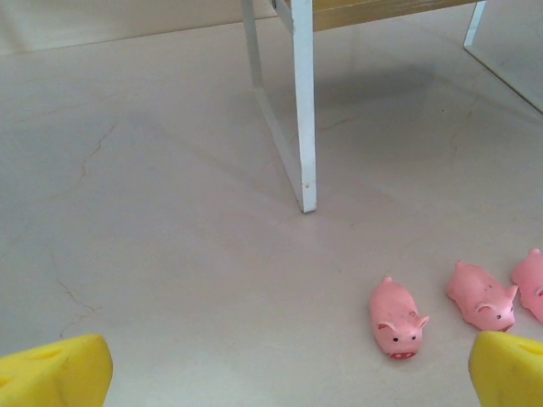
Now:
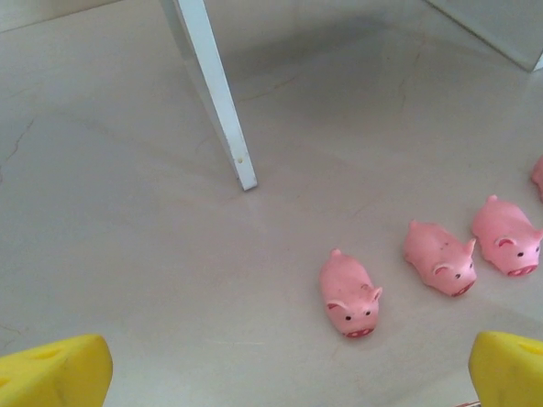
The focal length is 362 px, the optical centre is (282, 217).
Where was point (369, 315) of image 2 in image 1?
[414, 340]
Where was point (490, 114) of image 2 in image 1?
[535, 174]
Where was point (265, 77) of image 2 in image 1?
[328, 113]
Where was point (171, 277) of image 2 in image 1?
[231, 281]
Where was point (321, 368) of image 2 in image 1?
[364, 382]
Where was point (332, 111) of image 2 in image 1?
[388, 152]
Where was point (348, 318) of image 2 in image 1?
[395, 339]
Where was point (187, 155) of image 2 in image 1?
[252, 173]
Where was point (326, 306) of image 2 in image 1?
[376, 326]
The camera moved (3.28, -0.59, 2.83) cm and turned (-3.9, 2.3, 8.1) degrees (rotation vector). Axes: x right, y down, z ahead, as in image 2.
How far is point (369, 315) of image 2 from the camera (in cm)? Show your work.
In image 1: (414, 340)
Lens distortion: small
Without the rotation = (414, 340) rotated by (3.9, -2.3, -8.1) degrees = (409, 294)
Shift in x = 409 - 369 = 40 px
Pixels from centre = 409 - 282 = 127 px
Depth = (focal length * move right - pixels from centre * move ahead) / shift = (362 * 3.28 - 127 * 2.83) / 40 = (1187.36 - 359.41) / 40 = 827.95 / 40 = 20.7 cm
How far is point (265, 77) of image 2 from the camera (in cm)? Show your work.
In image 1: (328, 113)
Lens distortion: small
Without the rotation = (328, 113) rotated by (3.9, -2.3, -8.1) degrees = (297, 82)
Shift in x = 297 - 265 = 32 px
Pixels from centre = 297 - 282 = 15 px
Depth = (focal length * move right - pixels from centre * move ahead) / shift = (362 * 3.28 - 15 * 2.83) / 32 = (1187.36 - 42.45) / 32 = 1144.91 / 32 = 35.8 cm
